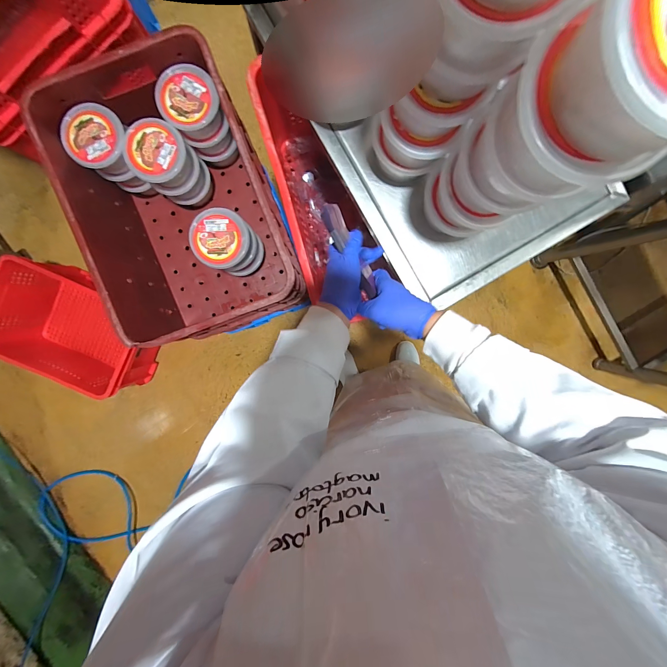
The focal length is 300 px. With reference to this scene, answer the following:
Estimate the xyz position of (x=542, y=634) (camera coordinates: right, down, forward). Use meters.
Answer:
(0.066, 0.095, 0.095)

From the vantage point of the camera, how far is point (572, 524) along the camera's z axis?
152 mm

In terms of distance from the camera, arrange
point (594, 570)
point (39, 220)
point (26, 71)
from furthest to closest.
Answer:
1. point (39, 220)
2. point (26, 71)
3. point (594, 570)

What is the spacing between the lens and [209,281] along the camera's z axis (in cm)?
82.4

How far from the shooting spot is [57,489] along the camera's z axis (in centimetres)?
136.4

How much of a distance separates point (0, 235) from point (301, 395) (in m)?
1.695

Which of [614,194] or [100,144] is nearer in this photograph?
[614,194]

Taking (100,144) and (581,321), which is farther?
(581,321)

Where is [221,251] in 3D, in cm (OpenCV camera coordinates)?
(-22.9, -16.7, 61.6)

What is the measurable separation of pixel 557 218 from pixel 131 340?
0.812m

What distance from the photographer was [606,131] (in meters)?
0.185

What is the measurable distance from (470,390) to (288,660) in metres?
0.301

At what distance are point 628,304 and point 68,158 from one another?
2.090m

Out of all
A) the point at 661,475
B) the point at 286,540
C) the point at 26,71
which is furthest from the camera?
the point at 26,71

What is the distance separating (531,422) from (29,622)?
220.0 centimetres

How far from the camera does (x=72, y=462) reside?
1281 millimetres

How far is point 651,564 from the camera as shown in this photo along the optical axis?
14.2 cm

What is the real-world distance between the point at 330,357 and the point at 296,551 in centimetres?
23.0

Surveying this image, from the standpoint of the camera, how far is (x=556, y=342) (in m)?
1.358

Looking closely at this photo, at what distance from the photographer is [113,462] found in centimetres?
134.7

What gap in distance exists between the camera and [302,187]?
75.9cm

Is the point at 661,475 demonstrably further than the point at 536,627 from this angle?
Yes

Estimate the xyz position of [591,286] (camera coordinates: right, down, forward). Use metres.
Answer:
(0.984, -0.181, 1.149)
